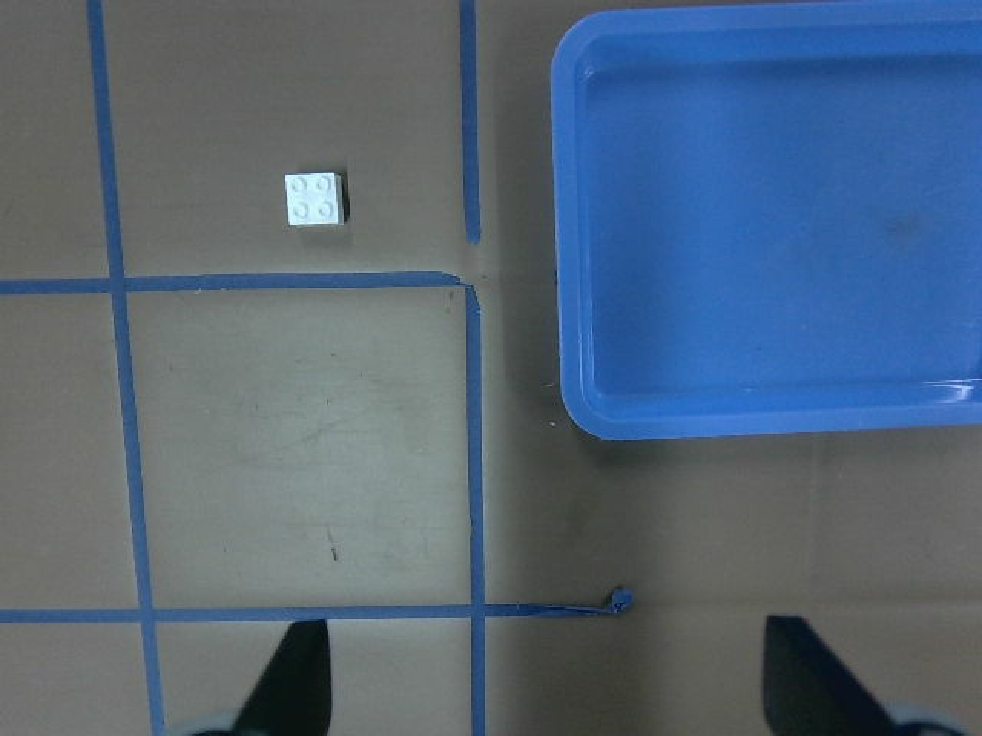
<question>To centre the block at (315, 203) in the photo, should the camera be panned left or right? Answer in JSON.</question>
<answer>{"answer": "left"}</answer>
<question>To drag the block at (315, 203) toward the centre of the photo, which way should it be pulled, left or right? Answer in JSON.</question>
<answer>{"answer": "right"}</answer>
